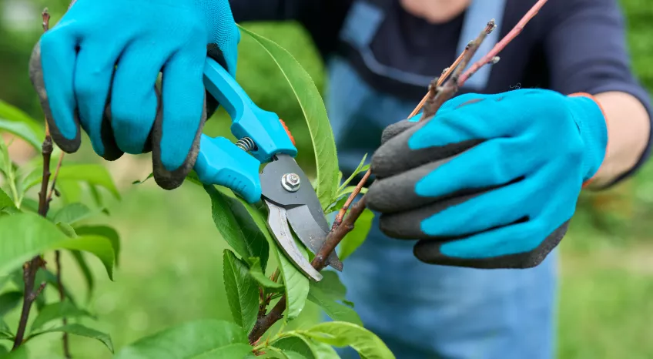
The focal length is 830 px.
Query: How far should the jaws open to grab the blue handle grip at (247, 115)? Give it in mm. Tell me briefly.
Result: Somewhere near 22 millimeters.
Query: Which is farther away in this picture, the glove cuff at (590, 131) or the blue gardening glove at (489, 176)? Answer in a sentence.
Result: The more distant is the glove cuff.
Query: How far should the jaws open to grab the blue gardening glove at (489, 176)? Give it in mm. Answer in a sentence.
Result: I'd say 107 millimeters.
